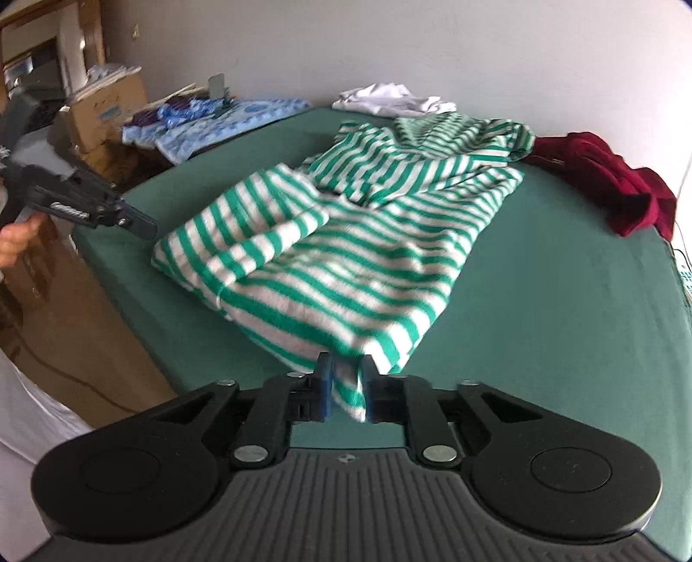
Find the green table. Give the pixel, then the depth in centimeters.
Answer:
[541,303], 25.8 centimeters

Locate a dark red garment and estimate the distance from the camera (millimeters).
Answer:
(614,190), 341 millimeters

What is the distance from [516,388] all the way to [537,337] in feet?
0.188

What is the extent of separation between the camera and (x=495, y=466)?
50 millimetres

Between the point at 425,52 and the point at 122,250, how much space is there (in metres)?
0.763

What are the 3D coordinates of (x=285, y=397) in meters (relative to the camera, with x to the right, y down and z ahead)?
(-0.017, 0.031, 0.081)

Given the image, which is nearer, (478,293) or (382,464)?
(382,464)

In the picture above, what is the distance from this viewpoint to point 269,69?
88.1cm

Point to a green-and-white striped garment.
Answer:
[368, 242]

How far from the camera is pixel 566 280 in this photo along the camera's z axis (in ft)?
0.917

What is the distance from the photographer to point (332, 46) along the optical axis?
734mm

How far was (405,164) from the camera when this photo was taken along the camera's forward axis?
0.369 m

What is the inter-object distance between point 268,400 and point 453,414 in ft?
0.165

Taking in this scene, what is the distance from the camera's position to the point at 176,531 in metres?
0.035

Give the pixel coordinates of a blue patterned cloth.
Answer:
[225, 117]

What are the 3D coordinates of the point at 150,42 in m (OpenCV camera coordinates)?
(-1.040, -1.249, 1.066)

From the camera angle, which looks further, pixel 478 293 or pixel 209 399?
pixel 478 293

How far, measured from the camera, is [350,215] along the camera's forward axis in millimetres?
295

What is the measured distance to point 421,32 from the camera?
59.6 centimetres

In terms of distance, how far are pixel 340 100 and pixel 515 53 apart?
0.429 meters

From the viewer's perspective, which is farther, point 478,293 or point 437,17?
point 437,17
